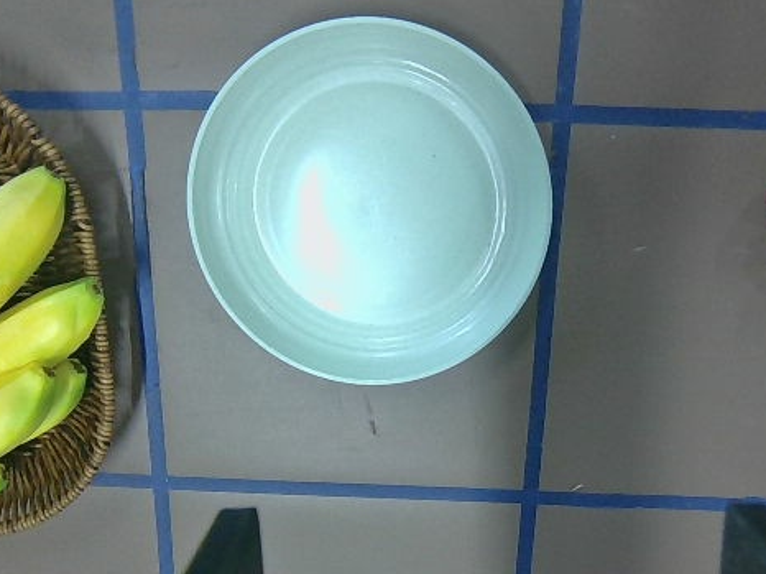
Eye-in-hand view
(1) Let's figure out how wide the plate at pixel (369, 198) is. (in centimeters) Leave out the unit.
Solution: 19.6
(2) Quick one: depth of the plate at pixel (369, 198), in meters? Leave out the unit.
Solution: 0.432
